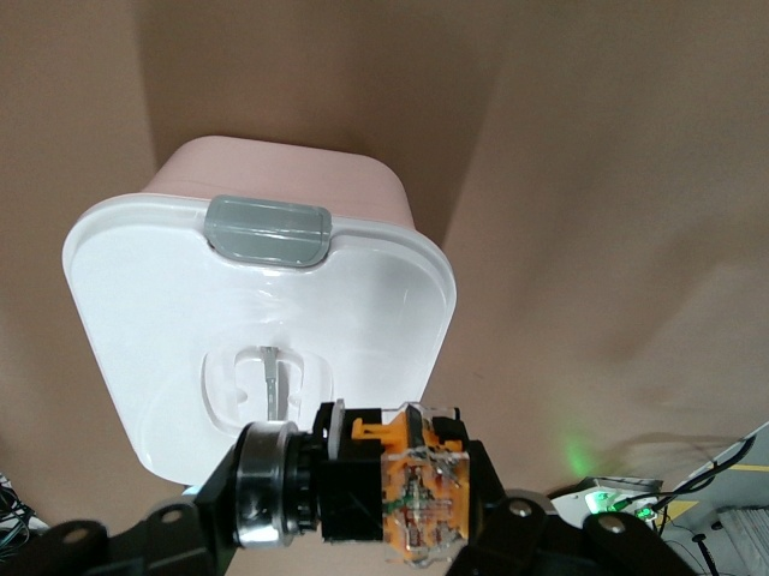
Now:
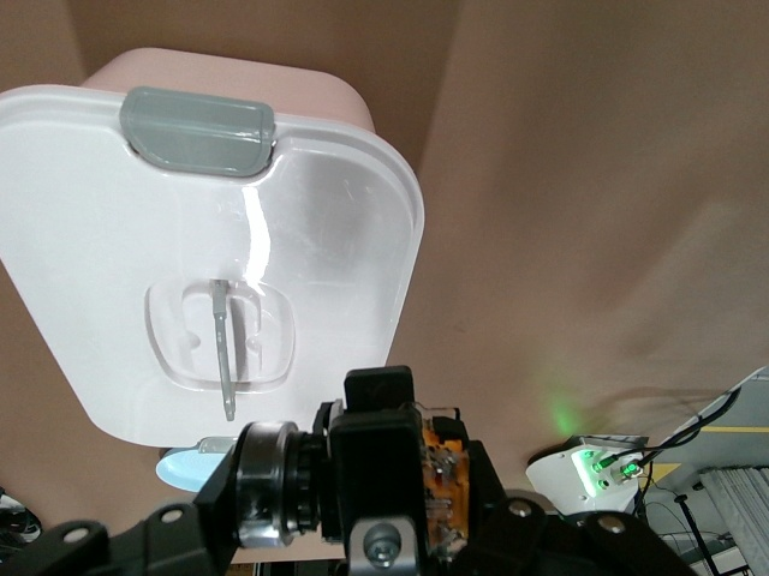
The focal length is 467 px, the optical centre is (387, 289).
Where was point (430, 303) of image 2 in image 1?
[451, 351]
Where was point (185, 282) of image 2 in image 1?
[239, 348]
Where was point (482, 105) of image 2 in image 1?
[506, 180]
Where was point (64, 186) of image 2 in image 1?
[148, 273]
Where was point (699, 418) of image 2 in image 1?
[714, 464]
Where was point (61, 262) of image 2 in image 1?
[136, 330]
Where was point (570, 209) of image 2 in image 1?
[586, 270]
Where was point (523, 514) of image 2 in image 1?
on the gripper
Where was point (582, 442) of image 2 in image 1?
[596, 483]
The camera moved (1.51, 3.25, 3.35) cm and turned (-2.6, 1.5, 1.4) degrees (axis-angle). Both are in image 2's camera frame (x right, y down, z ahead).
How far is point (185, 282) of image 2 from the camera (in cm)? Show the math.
Same point in image 1: (239, 348)
Lens distortion: small
Corrected for the turn = (239, 348) rotated by (2.6, -1.5, -1.4) degrees = (227, 331)
Disparity in y = 331 - 282 = 49 px
Pixels from centre = 331 - 289 = 42 px
Depth = (focal length * move down - pixels from centre * move ahead) / disparity = (467 * 3.25 - 42 * 3.35) / 49 = (1517.75 - 140.7) / 49 = 1377.05 / 49 = 28.1 cm
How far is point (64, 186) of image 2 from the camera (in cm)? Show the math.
Same point in image 1: (148, 273)
Lens distortion: small
Corrected for the turn = (148, 273) rotated by (2.6, -1.5, -1.4) degrees = (131, 257)
Disparity in y = 257 - 186 = 71 px
Pixels from centre = 257 - 289 = -32 px
Depth = (focal length * move down - pixels from centre * move ahead) / disparity = (467 * 3.25 - (-32) * 3.35) / 71 = (1517.75 - (-107.2)) / 71 = 1624.95 / 71 = 22.9 cm
